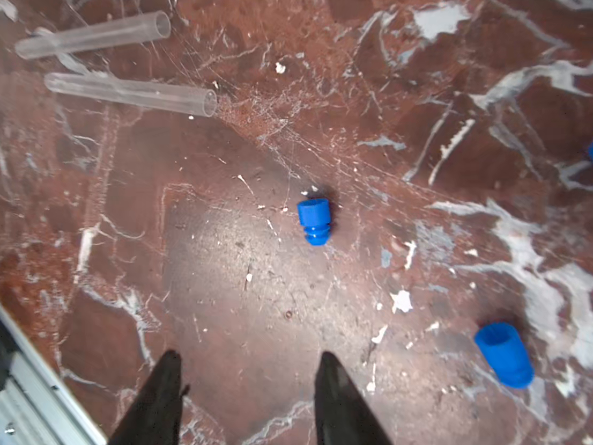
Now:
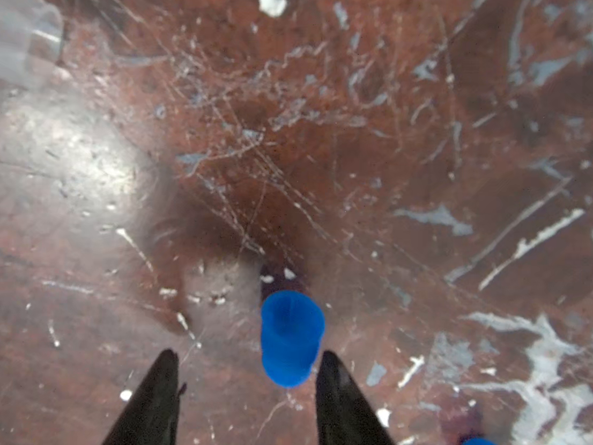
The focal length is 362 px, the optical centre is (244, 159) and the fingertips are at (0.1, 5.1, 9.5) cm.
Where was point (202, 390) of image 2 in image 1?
[285, 272]
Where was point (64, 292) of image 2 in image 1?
[221, 212]
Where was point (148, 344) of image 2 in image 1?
[256, 238]
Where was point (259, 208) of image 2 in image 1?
[293, 154]
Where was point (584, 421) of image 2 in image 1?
out of view
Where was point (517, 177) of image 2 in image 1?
[418, 110]
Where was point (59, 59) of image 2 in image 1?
[216, 109]
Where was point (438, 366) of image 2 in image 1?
[428, 249]
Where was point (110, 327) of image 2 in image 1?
[239, 230]
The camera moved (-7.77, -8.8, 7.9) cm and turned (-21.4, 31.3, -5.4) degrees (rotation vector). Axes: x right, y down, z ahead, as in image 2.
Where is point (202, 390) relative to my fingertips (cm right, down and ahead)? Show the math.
In image 1: (285, 272)
Lens distortion: small
Without the rotation = (285, 272) rotated by (21.4, -31.3, 5.4) degrees = (72, 128)
Parallax in y = 128 − 390 = -262 px
Pixels from centre = 128 − 159 = -31 px
Depth = (focal length × move down − pixels from centre × move ahead) ÷ parallax = (362 × (-8.8) − (-31) × 7.9) ÷ (-262) = (-3185.6 − (-244.9)) ÷ (-262) = -2940.7 ÷ (-262) = 11.2 cm
Right of the camera ≈ -1.3 cm
Down from the camera ≈ 6.6 cm
Offset = (right, down, depth) − fingertips = (-1.3, 6.6, 11.2) − (0.1, 5.1, 9.5) = (-1.4, 1.5, 1.7) cm
Between the fingers? no
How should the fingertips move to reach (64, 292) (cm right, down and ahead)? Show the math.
In image 1: (221, 212)
Lens distortion: small
Without the rotation = (221, 212) rotated by (21.4, -31.3, 5.4) degrees = (-13, 53)
Parallax in y = 53 − 292 = -239 px
Pixels from centre = 53 − 159 = -106 px
Depth = (focal length × move down − pixels from centre × move ahead) ÷ parallax = (362 × (-8.8) − (-106) × 7.9) ÷ (-239) = (-3185.6 − (-837.4)) ÷ (-239) = -2348.2 ÷ (-239) = 9.8 cm
Right of the camera ≈ -4.9 cm
Down from the camera ≈ 3.4 cm
Offset = (right, down, depth) − fingertips = (-4.9, 3.4, 9.8) − (0.1, 5.1, 9.5) = (-5.0, -1.7, 0.3) cm
Between the fingers? maybe
